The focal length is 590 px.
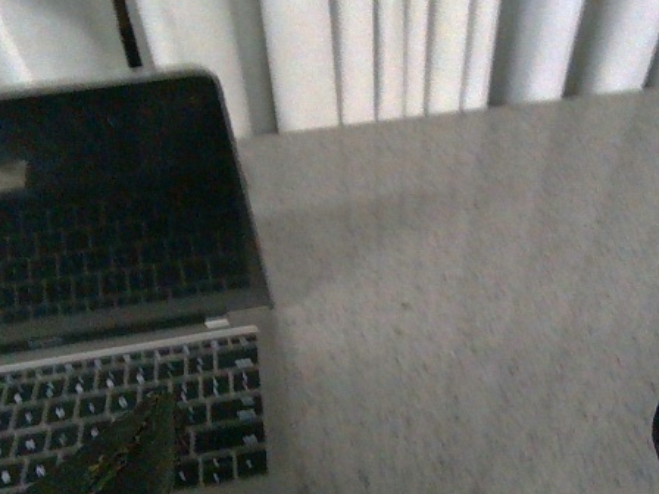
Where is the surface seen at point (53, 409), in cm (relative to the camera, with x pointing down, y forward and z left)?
(10.1, 36.5, 17.1)

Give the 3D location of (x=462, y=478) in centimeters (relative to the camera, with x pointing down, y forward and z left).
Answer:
(12.6, 31.0, -7.3)

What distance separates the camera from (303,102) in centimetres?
57.8

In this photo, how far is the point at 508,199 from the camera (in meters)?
0.50

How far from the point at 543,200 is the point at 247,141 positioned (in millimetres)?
294

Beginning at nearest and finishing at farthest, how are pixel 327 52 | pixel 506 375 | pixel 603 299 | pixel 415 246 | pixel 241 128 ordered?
pixel 506 375 → pixel 603 299 → pixel 415 246 → pixel 327 52 → pixel 241 128

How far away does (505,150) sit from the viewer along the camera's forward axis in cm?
55.4

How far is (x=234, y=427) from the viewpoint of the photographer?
1.125ft

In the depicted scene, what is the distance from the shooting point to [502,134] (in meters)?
0.57

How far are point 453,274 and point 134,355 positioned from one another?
232 millimetres

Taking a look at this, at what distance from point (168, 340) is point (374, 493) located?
0.18 m

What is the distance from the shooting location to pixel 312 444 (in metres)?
0.34

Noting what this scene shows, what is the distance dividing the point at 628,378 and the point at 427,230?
0.623ft

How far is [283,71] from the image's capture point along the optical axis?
1.832ft

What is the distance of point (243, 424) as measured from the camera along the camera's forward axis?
344 millimetres

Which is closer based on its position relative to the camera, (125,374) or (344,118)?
(125,374)

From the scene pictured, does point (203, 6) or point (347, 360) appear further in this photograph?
point (203, 6)

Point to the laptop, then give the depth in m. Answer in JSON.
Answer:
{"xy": [59, 285], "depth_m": 0.352}
